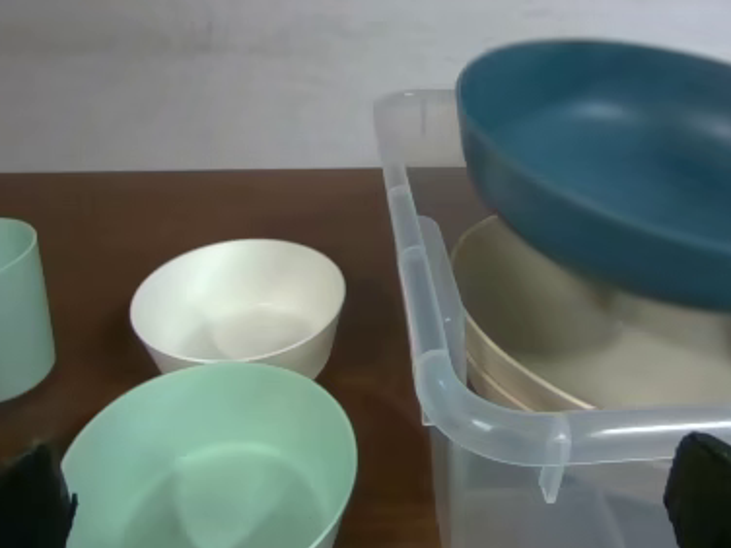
Question: For this image, determine the depth of the point at 345,523.
A) 172 mm
B) 287 mm
C) 478 mm
D) 796 mm
Answer: B

Question: What is the distance between the camera and the point at 107,45?
A) 292 mm
B) 410 mm
C) 808 mm
D) 576 mm
Answer: D

Question: Need the farther of the point at 529,451 and the point at 343,315 from the camera.
A) the point at 343,315
B) the point at 529,451
Answer: A

Question: How much distance separates the camera from the point at 189,521?
A) 180 mm
B) 285 mm
Answer: B

Question: Estimate the true distance between the point at 529,451 and the point at 504,10.
A) 490 mm
B) 142 mm
C) 264 mm
Answer: A

Question: Check whether the distance from the camera to the point at 504,10 is below 860 mm.
A) No
B) Yes
Answer: B

